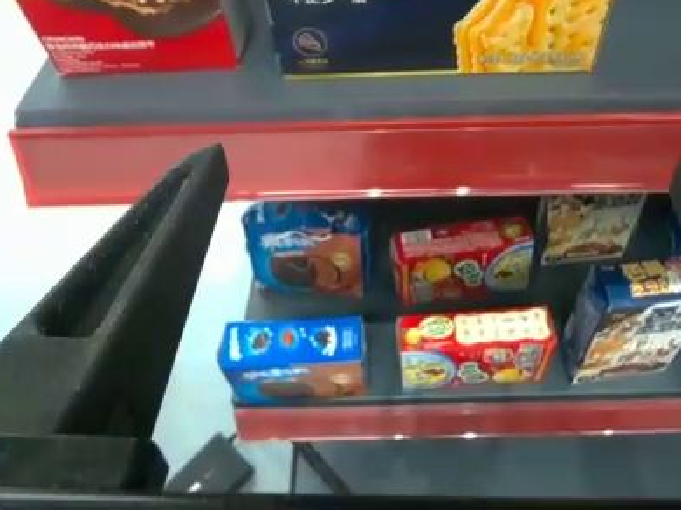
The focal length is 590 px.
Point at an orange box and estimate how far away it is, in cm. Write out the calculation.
Position in the image: (470, 346)
Edges: (401, 354), (554, 342)
Span in the image = sqrt((554 - 401)**2 + (354 - 342)**2) = 153 px
Real span ~ 15.5 cm
Distance from the camera = focal length * real span / span in the image = 590 * 15.5 / 153 = 59.8 cm
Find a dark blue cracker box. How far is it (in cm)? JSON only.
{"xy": [288, 360], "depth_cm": 57.5}
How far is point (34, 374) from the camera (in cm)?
6.9
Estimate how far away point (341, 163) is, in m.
0.291
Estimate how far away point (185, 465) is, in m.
1.010
